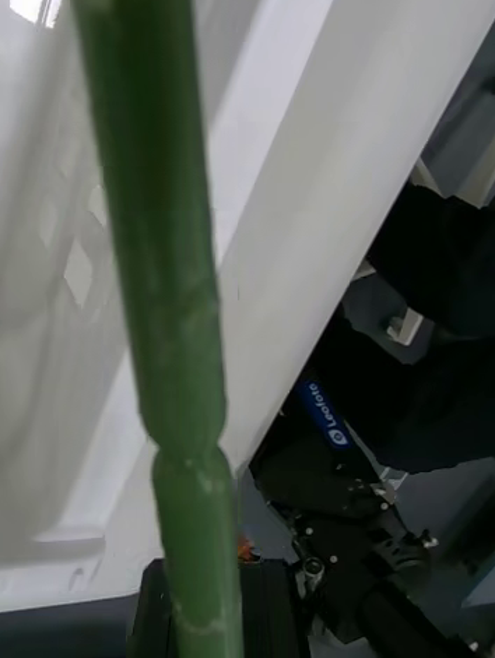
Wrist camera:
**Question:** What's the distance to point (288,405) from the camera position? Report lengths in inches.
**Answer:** The camera is 16.4 in from point (288,405).

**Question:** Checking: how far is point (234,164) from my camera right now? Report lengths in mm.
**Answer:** Maybe 120 mm.

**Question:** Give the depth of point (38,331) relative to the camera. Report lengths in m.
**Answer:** About 0.185 m.

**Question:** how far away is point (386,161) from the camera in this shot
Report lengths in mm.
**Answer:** Point (386,161) sits about 290 mm away.

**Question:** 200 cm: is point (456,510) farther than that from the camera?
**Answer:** Yes.

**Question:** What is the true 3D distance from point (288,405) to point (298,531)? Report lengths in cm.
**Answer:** I get 10.0 cm.

